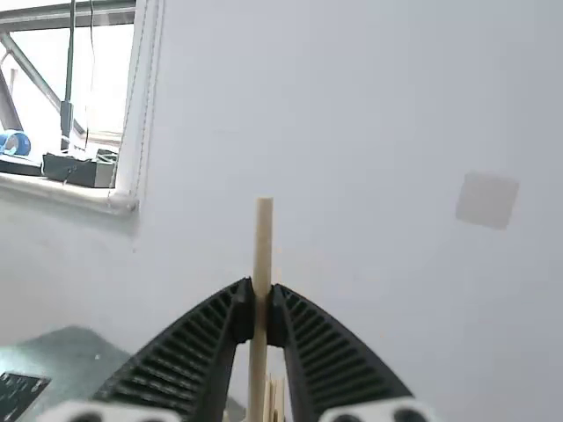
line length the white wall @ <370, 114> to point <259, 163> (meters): 0.17
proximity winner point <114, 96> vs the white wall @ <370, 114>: white wall @ <370, 114>
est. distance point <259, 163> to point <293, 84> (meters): 0.12
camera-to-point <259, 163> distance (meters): 0.59
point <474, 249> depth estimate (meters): 0.47
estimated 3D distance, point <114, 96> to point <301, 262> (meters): 0.55
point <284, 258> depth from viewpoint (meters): 0.58
